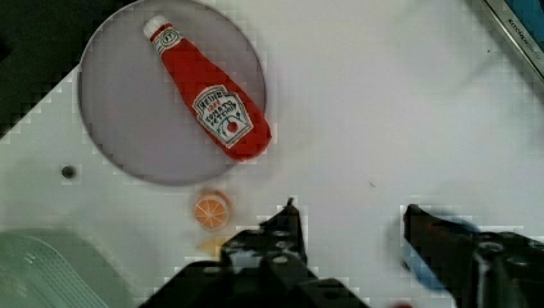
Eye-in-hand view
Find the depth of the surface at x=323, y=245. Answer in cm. 53.4 cm.
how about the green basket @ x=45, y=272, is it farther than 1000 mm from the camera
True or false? False.
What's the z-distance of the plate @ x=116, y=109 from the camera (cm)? 51.6 cm.
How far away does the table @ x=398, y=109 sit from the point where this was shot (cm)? 54.3 cm.
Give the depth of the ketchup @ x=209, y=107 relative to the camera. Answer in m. 0.473 m.
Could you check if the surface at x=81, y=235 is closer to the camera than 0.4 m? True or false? False.
